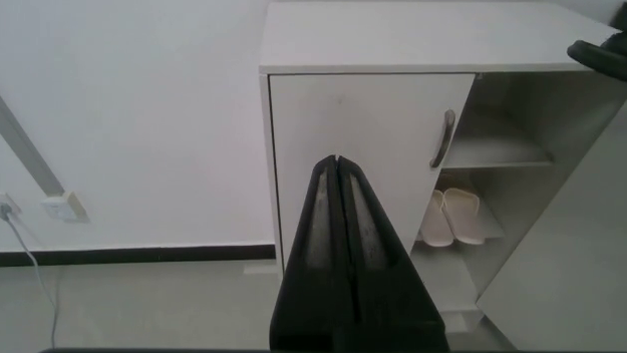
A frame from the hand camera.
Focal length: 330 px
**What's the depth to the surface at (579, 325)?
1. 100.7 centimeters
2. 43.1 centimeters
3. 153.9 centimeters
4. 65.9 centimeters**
4

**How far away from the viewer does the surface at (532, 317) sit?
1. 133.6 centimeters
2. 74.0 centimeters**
2

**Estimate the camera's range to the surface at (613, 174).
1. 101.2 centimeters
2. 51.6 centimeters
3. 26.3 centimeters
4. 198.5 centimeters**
2

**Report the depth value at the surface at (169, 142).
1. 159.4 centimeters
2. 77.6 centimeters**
2

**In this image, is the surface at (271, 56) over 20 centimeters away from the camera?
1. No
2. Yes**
2

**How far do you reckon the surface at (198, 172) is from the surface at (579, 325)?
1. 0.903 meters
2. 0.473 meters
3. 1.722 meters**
1

